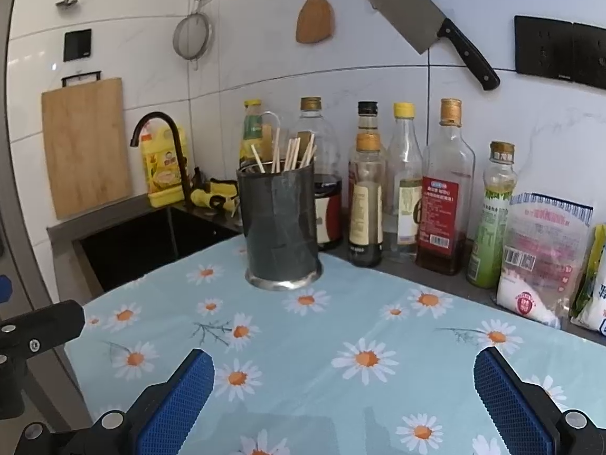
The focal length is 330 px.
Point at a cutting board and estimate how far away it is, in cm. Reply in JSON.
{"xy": [81, 117], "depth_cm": 60.1}
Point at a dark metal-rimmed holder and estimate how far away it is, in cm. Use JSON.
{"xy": [277, 203], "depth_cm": 39.7}
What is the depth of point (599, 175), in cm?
32.3
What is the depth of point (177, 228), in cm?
85.8
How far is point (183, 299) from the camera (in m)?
0.420
